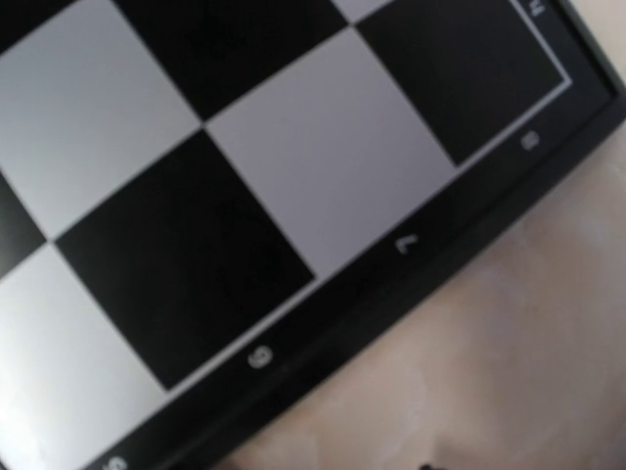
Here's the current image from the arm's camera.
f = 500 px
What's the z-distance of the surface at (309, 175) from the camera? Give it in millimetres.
I'd say 83 millimetres.
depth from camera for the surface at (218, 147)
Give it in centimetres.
The camera is 8.1 centimetres from the surface at (218, 147).
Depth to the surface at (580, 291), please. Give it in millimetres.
Roughly 110 millimetres from the viewpoint.
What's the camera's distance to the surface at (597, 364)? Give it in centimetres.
11.0 centimetres or so.
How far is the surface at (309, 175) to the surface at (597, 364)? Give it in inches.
Close to 3.4 inches.
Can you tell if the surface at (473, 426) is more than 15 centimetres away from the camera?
Nope
